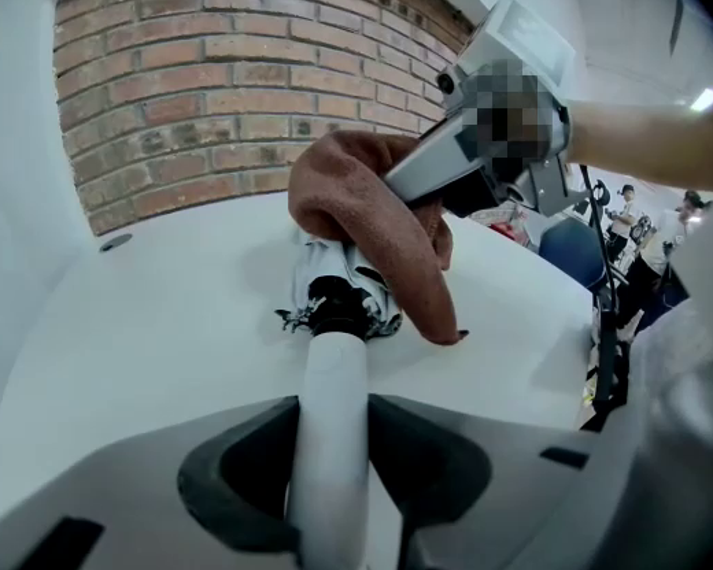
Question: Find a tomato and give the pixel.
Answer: not in frame

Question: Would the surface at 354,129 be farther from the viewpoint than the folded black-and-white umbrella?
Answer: yep

